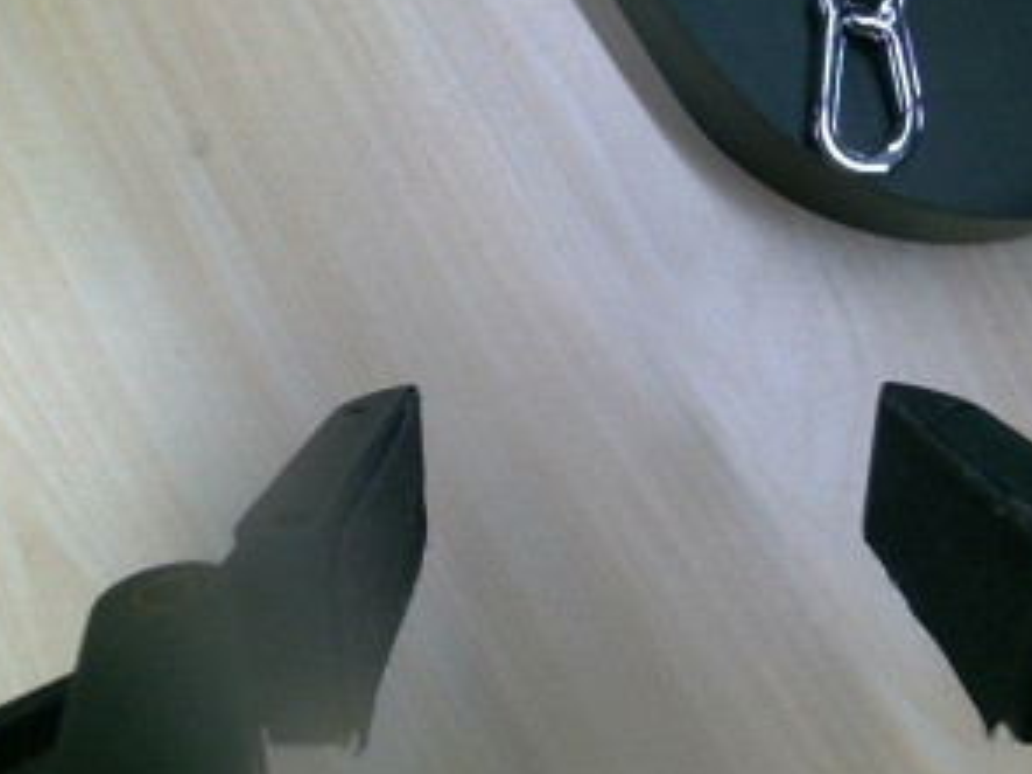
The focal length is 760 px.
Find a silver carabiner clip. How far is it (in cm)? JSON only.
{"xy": [872, 19], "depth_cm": 16.6}
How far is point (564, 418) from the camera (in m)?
0.173
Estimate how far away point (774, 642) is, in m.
0.173
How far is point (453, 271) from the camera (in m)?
0.172
